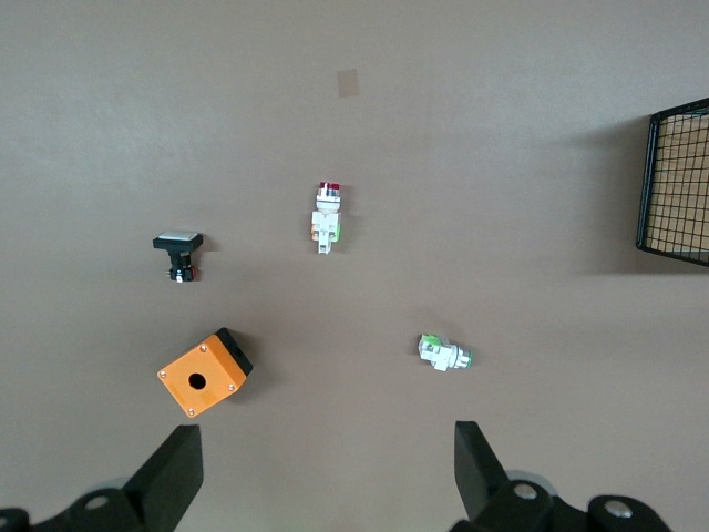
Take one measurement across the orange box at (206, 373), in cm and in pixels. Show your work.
Actual size: about 7.0 cm
Opposite edges: (190, 350), (223, 398)
Size in pixels = sqrt((223 - 190)^2 + (398 - 350)^2) = 58 px
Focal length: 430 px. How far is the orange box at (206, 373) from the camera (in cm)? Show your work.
Depth = focal length * actual size / size in pixels = 430 * 7.0 / 58 = 51.9 cm
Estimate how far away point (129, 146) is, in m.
0.532
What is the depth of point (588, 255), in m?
0.524
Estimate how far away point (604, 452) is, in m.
0.576
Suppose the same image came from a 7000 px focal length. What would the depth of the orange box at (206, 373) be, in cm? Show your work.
Depth = focal length * actual size / size in pixels = 7000 * 7.0 / 58 = 844.8 cm
